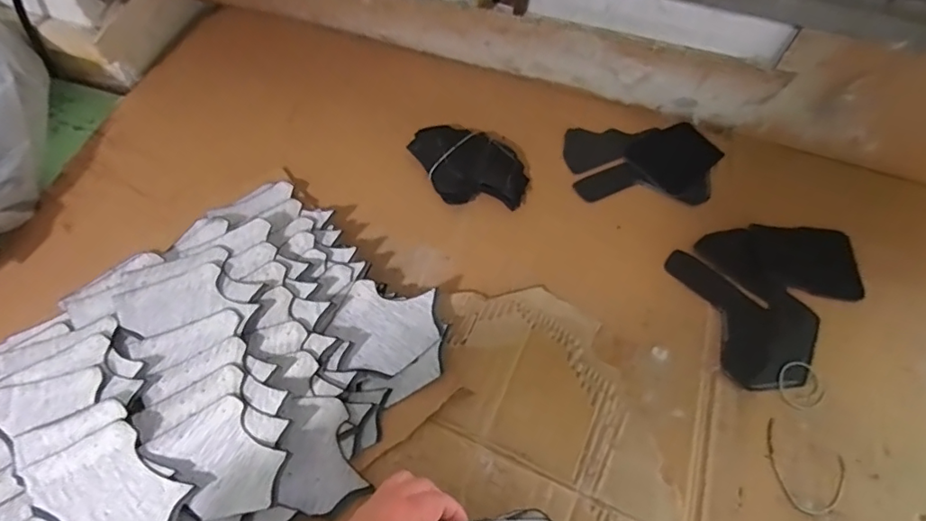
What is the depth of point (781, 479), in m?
0.54
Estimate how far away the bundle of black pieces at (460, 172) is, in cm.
68.8
